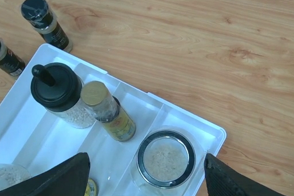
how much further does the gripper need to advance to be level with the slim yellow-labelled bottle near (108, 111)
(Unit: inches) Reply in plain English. Still 4.6in.
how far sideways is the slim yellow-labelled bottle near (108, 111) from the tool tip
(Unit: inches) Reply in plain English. 1.8in left, approximately.
